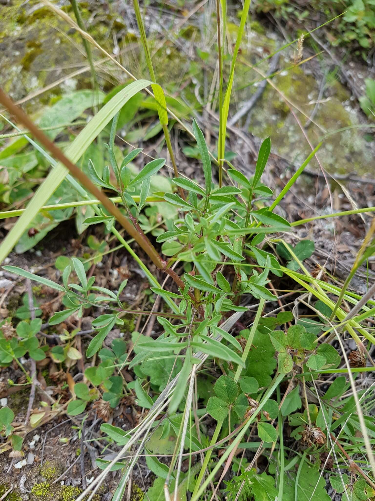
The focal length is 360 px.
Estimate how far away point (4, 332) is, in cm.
17.6
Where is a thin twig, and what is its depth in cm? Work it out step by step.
Location: (32, 360)
Edges: (26, 424), (28, 278)
Apparent size = √((28 - 26)² + (424 - 278)²) = 146 px
Actual size ≈ 7.1 cm
Distance from the camera = focal length · actual size / apparent size = 360 · 7.1 / 146 = 17.5 cm
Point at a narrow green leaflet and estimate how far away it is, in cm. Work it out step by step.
Location: (203, 155)
Edges: (194, 119), (209, 193)
Apparent size = √((209 - 194)² + (193 - 119)²) = 76 px
Actual size ≈ 2.8 cm
Distance from the camera = focal length · actual size / apparent size = 360 · 2.8 / 76 = 13.3 cm
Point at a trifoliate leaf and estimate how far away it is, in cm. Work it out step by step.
Location: (226, 389)
Edges: (220, 376), (233, 402)
Apparent size = √((233 - 220)² + (402 - 376)²) = 29 px
Actual size ≈ 1.2 cm
Distance from the camera = focal length · actual size / apparent size = 360 · 1.2 / 29 = 14.9 cm
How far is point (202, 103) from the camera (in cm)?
24.9
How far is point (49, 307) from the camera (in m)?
0.189
